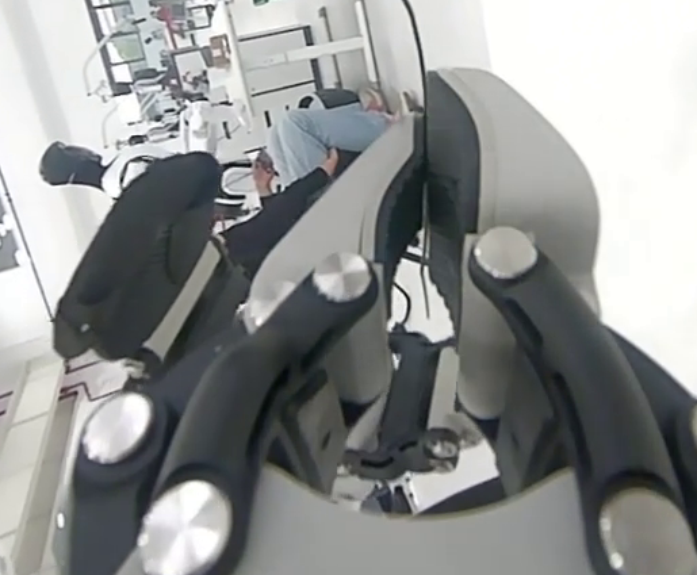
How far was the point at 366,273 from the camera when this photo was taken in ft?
0.293

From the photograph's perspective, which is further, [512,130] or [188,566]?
[512,130]

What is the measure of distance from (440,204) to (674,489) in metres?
0.063

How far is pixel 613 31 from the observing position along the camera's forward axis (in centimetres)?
31.0

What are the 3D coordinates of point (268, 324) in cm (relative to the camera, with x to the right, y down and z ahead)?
(-1.0, 0.3, 8.8)

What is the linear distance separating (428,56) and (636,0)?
6.235 ft

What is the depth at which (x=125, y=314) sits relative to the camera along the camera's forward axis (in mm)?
204

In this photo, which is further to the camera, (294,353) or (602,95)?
(602,95)

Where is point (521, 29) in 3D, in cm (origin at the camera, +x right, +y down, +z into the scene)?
(12.6, -18.6, 39.8)

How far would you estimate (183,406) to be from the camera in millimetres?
86

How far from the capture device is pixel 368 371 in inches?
3.77

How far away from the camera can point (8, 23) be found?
5.628m

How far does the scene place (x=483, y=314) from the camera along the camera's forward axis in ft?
0.292

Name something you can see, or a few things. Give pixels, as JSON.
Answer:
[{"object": "zip tie", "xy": [414, 35]}]

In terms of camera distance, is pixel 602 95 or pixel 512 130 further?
pixel 602 95

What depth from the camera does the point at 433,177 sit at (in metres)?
0.115

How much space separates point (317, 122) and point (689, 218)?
2.179 metres

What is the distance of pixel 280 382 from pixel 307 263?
0.020 m
